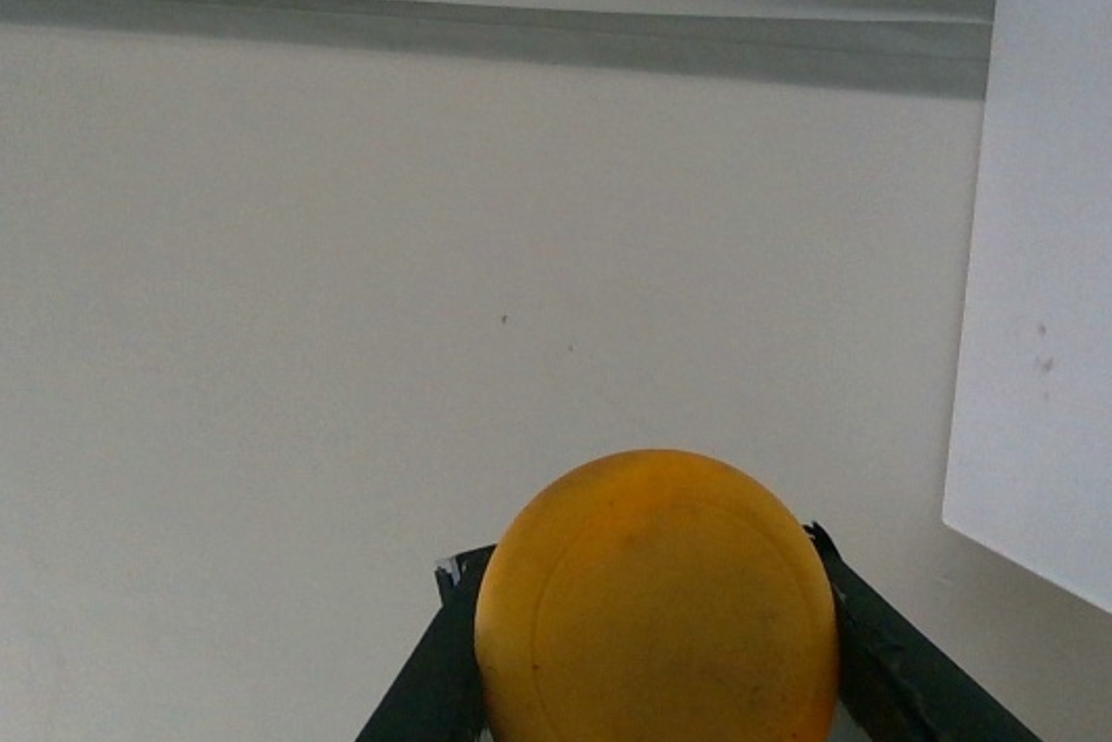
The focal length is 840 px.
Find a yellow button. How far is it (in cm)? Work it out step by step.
Position in the image: (657, 628)
Edge pixels: (485, 684), (832, 618)
Apparent size = √((832 - 485)² + (684 - 618)²) = 353 px
True size ≈ 3.6 cm
Depth = focal length × true size / apparent size = 840 × 3.6 / 353 = 8.6 cm
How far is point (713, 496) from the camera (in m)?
0.084
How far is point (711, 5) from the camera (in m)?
0.743
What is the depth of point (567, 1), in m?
0.750
